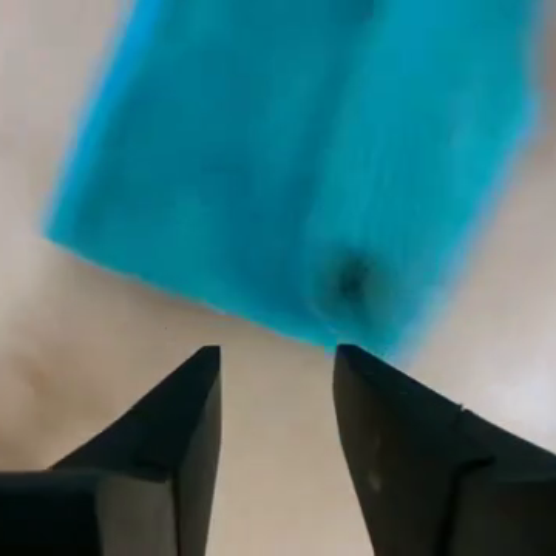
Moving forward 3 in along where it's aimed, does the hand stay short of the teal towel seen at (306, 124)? No.
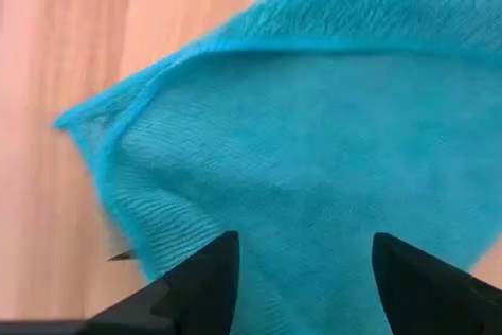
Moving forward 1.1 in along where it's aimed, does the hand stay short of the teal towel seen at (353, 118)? Yes.
